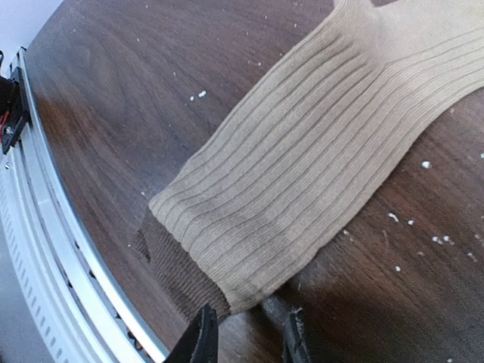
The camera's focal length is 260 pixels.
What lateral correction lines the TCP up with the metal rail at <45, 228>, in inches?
left: 7.1 inches
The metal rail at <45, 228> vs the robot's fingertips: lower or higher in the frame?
higher
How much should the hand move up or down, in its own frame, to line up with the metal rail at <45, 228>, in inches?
down: 0.9 inches
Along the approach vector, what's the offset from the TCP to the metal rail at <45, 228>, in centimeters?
approx. 8.2 centimeters
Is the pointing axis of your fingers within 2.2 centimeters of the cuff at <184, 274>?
no
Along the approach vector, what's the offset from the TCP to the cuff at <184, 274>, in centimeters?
approx. 2.9 centimeters
